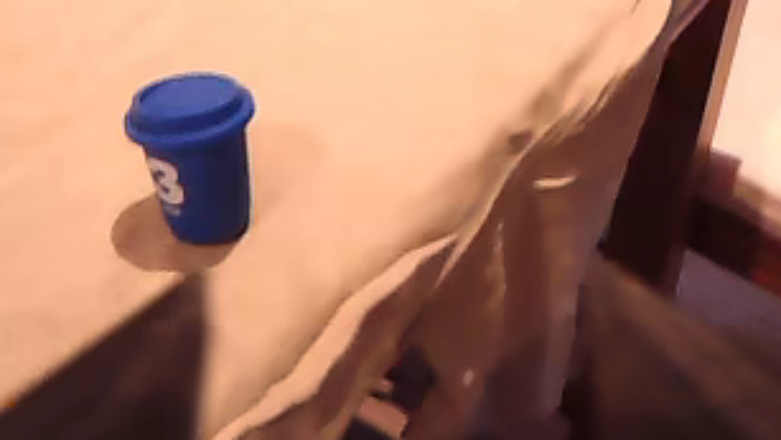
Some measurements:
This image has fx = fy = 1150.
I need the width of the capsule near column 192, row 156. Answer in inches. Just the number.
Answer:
1.1
